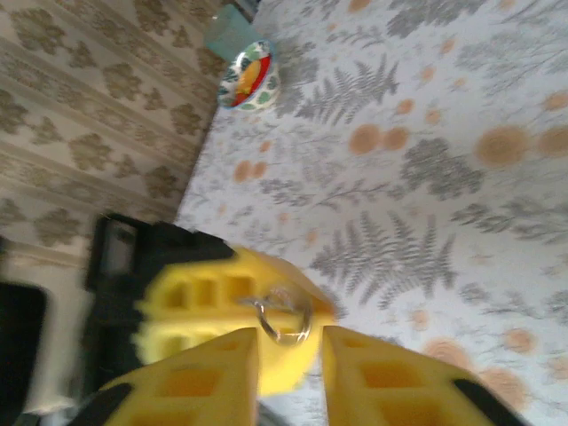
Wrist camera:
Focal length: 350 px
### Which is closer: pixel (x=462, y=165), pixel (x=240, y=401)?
Pixel (x=240, y=401).

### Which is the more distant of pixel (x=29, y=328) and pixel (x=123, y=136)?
Pixel (x=123, y=136).

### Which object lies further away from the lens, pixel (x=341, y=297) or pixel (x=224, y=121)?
Pixel (x=224, y=121).

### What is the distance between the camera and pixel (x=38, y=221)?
562 mm.

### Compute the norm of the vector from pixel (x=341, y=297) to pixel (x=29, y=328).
295 mm.

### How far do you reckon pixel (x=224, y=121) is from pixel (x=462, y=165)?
447 mm.

